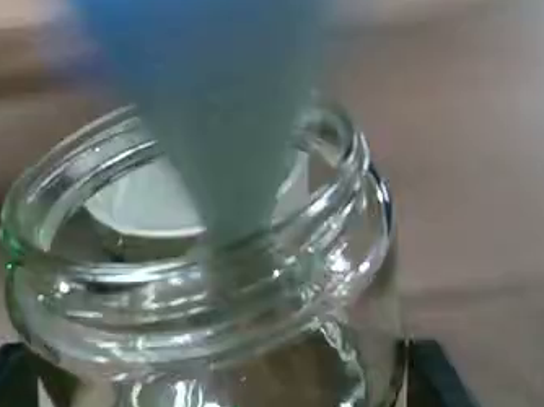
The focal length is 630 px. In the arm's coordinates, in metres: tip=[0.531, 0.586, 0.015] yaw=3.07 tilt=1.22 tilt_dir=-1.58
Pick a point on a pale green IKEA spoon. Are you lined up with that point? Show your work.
Pale green IKEA spoon: pixel (210, 77)
Spot straight below the gripper: (226, 348)
Offset right in the picture: about 0.011 m, after correcting for the viewing angle (in raw pixels, the point is left of the landing spot)
Offset up in the picture: about 0.002 m
Picture right, in the arm's axes = (cos(yaw), sin(yaw)) = (cos(3.07), sin(3.07)) = (-0.997, 0.072)
Picture up, in the arm's axes = (-sin(yaw), cos(yaw)) = (-0.072, -0.997)
Move = offset right * picture right + offset up * picture up = 0.011 * (-0.997, 0.072) + 0.002 * (-0.072, -0.997) = (-0.011, -0.001) m
New position = tip + move = (0.531, 0.586) + (-0.011, -0.001) = (0.520, 0.585) m
Length of the move = sqrt((-0.011)^2 + (-0.001)^2) = 0.011 m
Lined up (within 0.02 m)? 0.011 < 0.02, so yes
